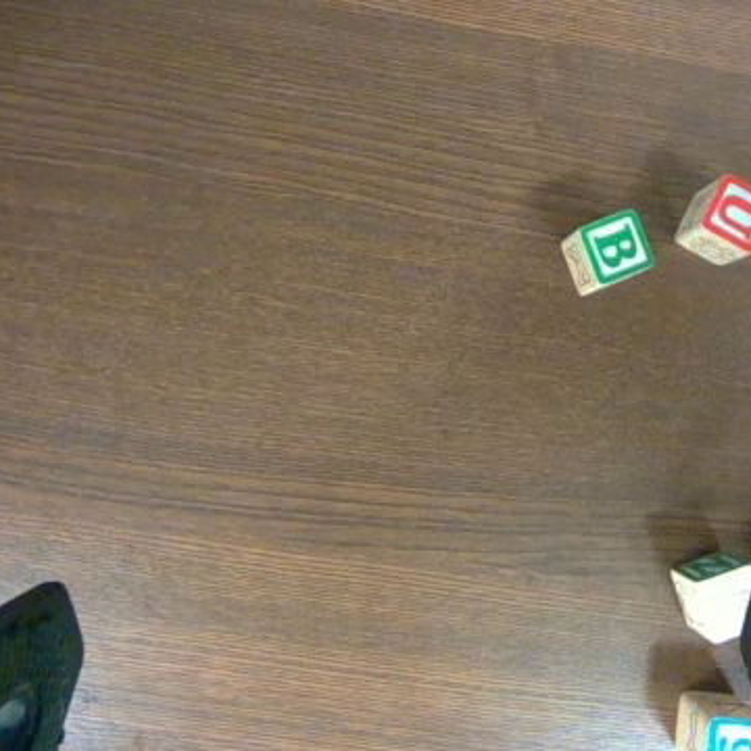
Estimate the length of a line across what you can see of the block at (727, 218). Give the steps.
Physical size: about 4.0 cm
Edge pixels: (707, 259), (746, 183)
Apparent size = sqrt((746 - 707)^2 + (259 - 183)^2) = 85 px
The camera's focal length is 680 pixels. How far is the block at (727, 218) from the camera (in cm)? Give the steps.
Depth = focal length * physical size / apparent size = 680 * 4.0 / 85 = 32.0 cm
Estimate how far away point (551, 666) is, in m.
0.339
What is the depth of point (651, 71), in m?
0.357
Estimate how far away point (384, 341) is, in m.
0.341
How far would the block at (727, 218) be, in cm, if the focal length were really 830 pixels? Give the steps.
Depth = focal length * physical size / apparent size = 830 * 4.0 / 85 = 39.1 cm
